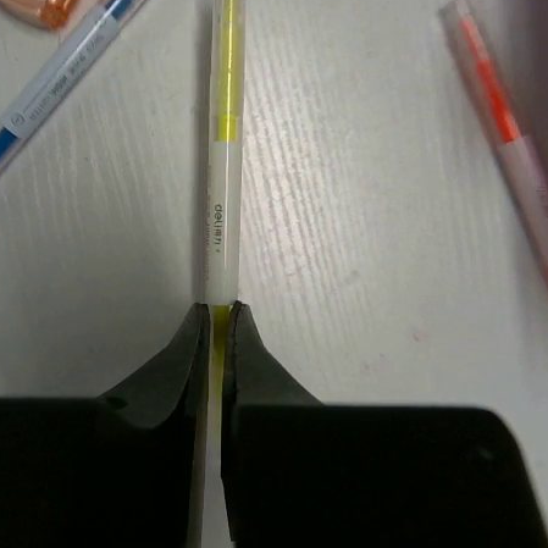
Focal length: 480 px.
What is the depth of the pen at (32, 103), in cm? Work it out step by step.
Actual size ≈ 1.1 cm
Edges: (20, 93), (47, 116)
Apparent size = √((47 - 20)² + (116 - 93)²) = 35 px
Distance = focal length × actual size / apparent size = 480 × 1.1 / 35 = 15.1 cm
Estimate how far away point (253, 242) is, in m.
0.17
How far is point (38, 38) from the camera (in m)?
0.15
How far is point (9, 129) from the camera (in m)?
0.15
